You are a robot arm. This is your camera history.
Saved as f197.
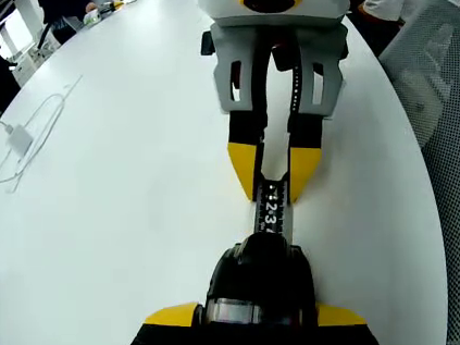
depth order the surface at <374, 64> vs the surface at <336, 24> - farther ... surface at <374, 64>
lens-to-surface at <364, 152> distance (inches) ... 7.7
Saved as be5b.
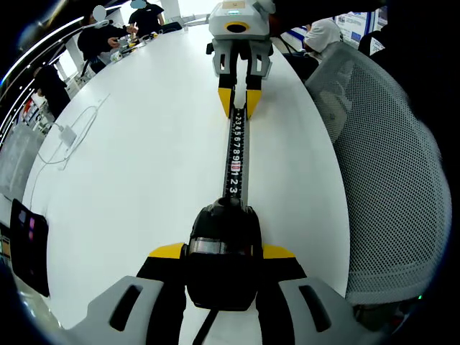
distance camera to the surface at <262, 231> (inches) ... 6.3
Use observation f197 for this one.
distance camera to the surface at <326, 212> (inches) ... 6.8
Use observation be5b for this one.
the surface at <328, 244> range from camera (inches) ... 5.7
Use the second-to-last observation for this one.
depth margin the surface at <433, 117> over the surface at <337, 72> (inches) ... 2.7
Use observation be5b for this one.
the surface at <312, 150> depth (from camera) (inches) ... 8.0
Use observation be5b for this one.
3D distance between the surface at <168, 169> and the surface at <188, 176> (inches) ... 1.3
